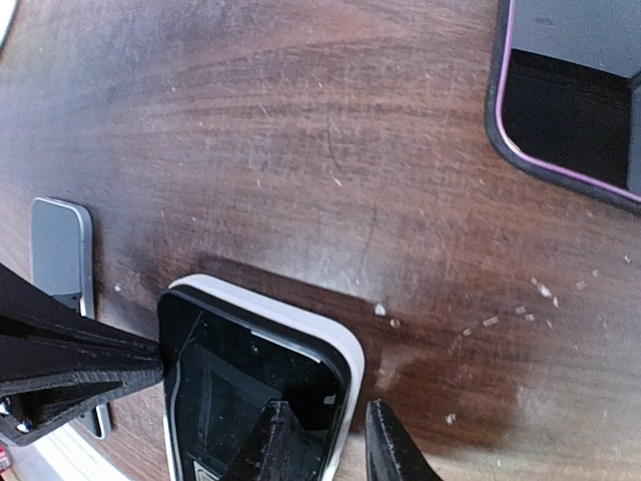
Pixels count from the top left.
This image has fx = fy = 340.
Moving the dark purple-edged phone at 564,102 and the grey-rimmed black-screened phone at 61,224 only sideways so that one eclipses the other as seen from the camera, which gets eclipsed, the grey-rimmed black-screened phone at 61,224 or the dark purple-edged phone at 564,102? the grey-rimmed black-screened phone
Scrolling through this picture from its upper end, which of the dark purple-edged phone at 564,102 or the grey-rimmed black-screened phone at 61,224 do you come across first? the dark purple-edged phone
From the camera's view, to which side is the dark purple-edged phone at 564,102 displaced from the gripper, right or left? right
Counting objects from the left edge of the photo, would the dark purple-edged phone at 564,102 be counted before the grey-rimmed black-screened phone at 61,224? no
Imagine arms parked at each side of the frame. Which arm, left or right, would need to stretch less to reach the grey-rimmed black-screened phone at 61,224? left
